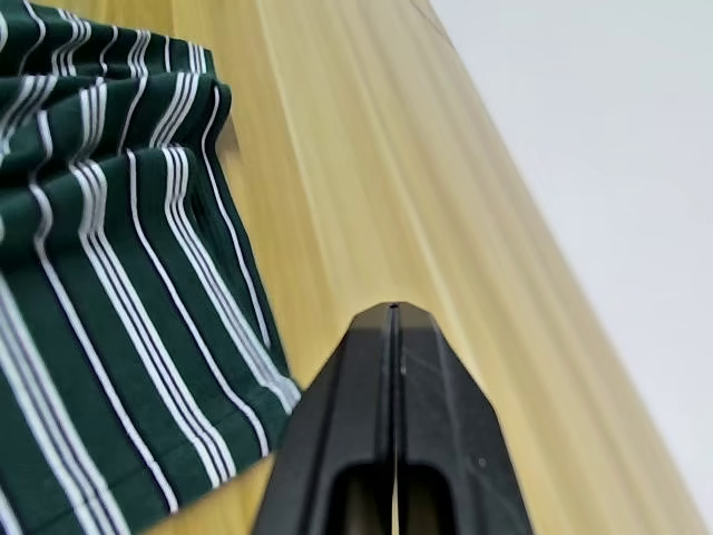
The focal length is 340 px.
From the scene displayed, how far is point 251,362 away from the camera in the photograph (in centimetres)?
17.9

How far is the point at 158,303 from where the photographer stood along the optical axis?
167mm

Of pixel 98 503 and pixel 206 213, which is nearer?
pixel 98 503

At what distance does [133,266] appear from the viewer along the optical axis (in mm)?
166

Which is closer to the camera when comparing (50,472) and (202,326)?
(50,472)

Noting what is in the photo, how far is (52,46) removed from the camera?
17.6 centimetres

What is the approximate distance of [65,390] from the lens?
0.133 m

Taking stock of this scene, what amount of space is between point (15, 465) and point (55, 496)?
0.017 meters

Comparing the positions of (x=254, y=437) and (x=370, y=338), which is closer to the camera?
(x=370, y=338)

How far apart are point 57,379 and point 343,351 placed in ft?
0.443

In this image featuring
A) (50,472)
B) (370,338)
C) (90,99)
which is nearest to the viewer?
(370,338)

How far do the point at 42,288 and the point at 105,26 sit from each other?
0.543ft

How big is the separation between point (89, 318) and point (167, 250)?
0.047 metres

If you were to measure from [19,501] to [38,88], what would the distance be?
18.0 centimetres

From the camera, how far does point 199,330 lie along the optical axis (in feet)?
0.565

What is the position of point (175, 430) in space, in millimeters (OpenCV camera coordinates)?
(-83, 64, 150)

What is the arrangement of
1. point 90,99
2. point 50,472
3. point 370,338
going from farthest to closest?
point 90,99 → point 50,472 → point 370,338

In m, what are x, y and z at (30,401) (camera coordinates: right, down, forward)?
(-0.124, 0.043, 0.124)

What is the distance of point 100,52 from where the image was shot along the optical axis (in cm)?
19.5

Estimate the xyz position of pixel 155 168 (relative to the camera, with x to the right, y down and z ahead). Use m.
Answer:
(-0.108, -0.060, 0.175)

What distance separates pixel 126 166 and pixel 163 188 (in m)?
0.018

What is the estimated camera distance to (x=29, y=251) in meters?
0.141

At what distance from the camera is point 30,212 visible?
0.140 meters
